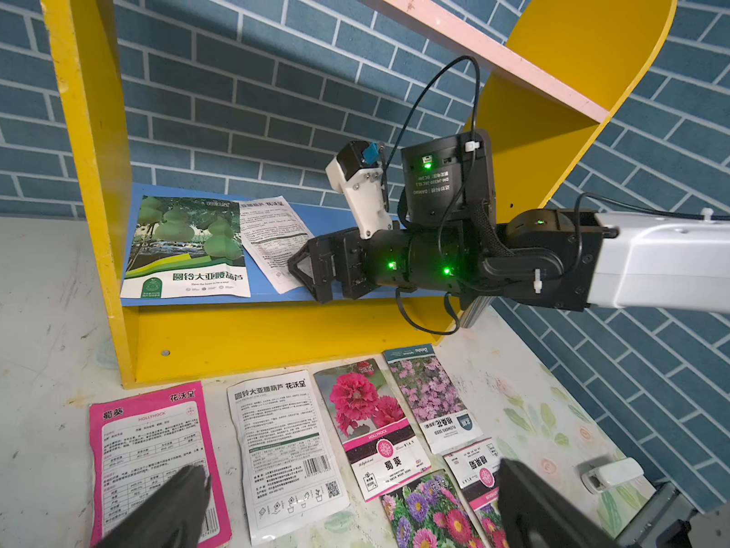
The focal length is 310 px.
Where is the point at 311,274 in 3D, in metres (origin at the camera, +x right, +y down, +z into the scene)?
(-0.061, 0.002, 0.338)

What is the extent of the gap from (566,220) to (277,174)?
561 mm

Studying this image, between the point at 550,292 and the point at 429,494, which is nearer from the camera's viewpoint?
the point at 550,292

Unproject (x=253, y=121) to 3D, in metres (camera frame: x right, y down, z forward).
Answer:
(-0.207, -0.259, 0.569)

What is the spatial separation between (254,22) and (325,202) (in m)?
0.342

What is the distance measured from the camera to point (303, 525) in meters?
0.315

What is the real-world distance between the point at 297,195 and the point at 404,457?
1.781 feet

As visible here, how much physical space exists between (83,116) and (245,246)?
20.1cm

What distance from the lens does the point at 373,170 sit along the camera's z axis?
1.060 feet

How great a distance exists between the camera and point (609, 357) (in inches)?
25.99

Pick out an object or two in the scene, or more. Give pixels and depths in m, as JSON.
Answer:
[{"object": "green gourd bag", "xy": [187, 243], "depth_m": 0.343}, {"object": "white printed bag", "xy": [271, 233], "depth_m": 0.417}]

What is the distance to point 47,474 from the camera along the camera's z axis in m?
0.266

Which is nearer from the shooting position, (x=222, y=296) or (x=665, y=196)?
(x=222, y=296)

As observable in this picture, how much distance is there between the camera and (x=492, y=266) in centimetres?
23.3

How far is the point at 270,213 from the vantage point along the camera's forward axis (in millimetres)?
449

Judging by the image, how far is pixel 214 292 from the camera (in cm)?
31.0

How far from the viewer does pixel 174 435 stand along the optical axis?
328 mm

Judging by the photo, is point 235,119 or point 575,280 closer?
point 575,280
